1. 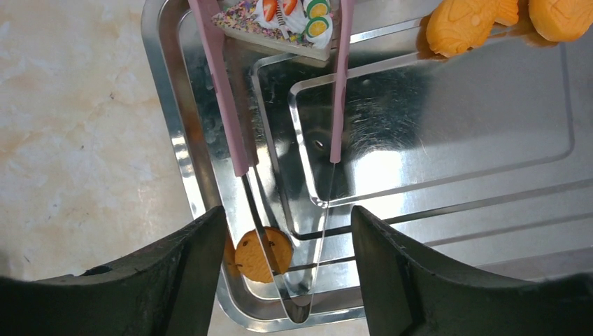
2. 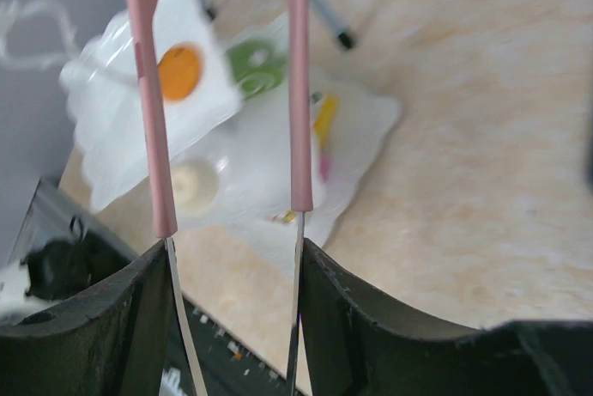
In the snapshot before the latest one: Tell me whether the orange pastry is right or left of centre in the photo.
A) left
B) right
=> B
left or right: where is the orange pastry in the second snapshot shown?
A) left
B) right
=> A
